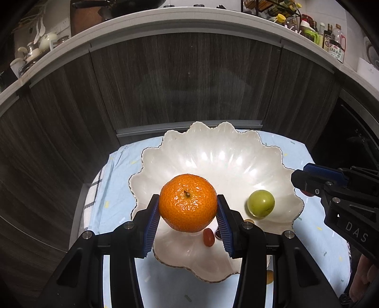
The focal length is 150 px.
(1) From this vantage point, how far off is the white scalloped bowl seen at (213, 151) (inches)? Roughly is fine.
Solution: approximately 12 in
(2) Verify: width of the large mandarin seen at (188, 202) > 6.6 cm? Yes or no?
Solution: no
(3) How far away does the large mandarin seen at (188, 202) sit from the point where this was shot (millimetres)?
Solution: approximately 94 mm
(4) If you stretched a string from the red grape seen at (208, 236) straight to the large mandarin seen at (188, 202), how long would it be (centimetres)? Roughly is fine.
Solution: approximately 14 cm
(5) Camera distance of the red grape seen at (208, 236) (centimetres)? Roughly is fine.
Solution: approximately 20 cm
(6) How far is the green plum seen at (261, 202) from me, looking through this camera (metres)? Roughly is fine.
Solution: approximately 0.20 m
